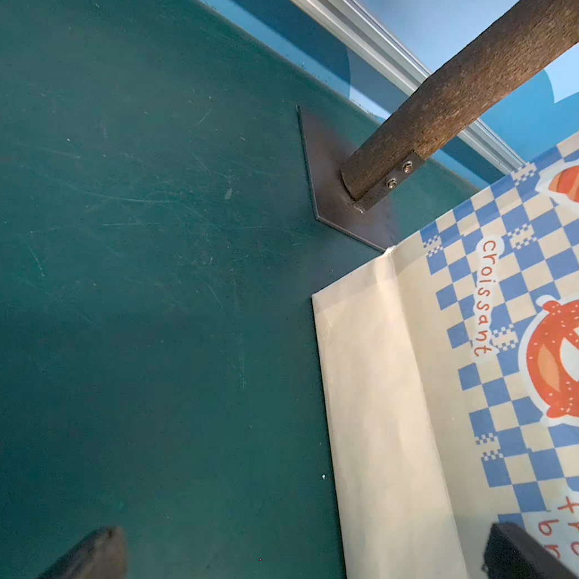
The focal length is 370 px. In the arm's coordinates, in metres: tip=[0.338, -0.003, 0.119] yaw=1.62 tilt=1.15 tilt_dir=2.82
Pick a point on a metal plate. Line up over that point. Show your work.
Metal plate: pixel (373, 227)
Going straight down, the gripper lands at: (156, 538)
Error right in the image ~ 0.171 m
Error up in the image ~ 0.269 m
Image right, in the arm's axes = (cos(yaw), sin(yaw)) = (cos(1.62), sin(1.62)) = (-0.049, 0.999)
Image up, in the arm's axes = (-sin(yaw), cos(yaw)) = (-0.999, -0.049)
Move = error right * image right + error up * image up = 0.171 * (-0.049, 0.999) + 0.269 * (-0.999, -0.049) = (-0.277, 0.158) m
Target = tip + move = (0.338, -0.003) + (-0.277, 0.158) = (0.061, 0.155) m
Distance to move = sqrt((-0.277)**2 + 0.158**2) = 0.319 m
Lined up before the move (within 0.02 m)? 0.319 >= 0.02, so no
